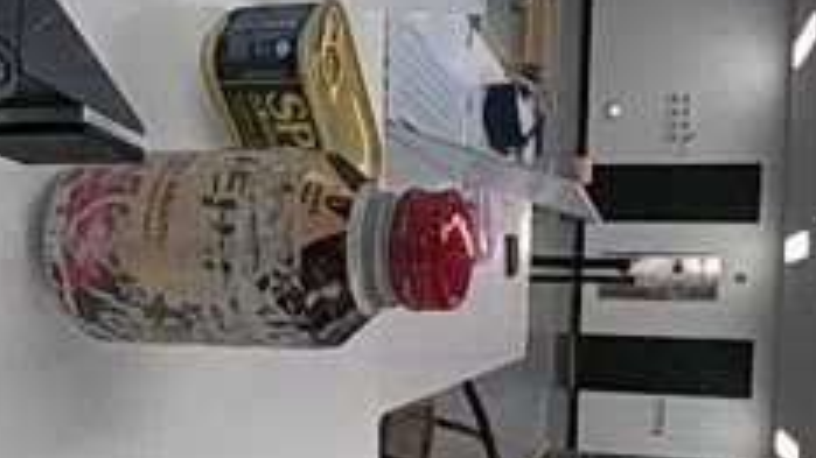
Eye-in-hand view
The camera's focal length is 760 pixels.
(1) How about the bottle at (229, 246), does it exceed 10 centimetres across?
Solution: no
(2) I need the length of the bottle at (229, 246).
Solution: I'd put the bottle at (229, 246) at 5.3 inches.
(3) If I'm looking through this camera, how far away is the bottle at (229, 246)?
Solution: The camera is 8.7 inches from the bottle at (229, 246).
